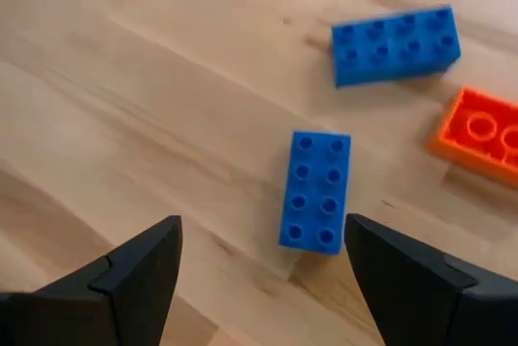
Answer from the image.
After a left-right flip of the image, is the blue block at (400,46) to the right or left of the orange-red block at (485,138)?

right

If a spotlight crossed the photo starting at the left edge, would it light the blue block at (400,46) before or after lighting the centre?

after

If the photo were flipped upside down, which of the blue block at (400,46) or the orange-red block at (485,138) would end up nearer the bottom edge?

the blue block

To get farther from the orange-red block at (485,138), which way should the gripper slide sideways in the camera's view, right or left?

left

